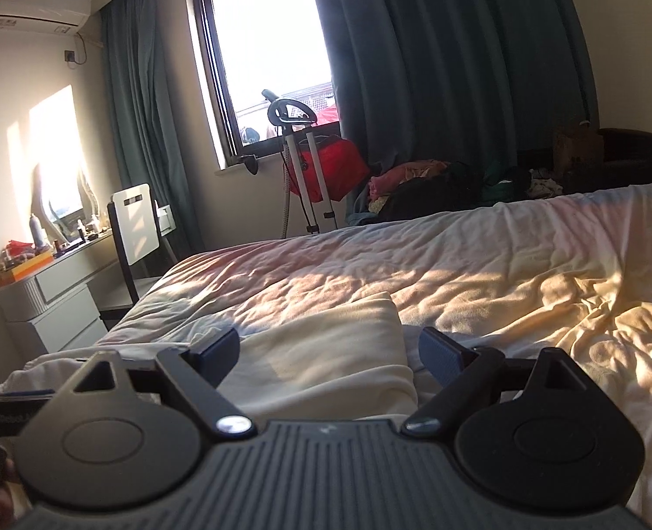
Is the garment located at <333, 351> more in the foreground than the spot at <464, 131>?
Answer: Yes.
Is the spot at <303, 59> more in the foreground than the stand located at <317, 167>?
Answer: No.
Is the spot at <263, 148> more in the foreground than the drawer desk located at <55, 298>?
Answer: No.
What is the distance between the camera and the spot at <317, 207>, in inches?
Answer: 60 inches.
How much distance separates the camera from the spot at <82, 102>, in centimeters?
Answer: 147 centimeters.
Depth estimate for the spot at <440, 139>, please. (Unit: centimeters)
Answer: 157 centimeters.
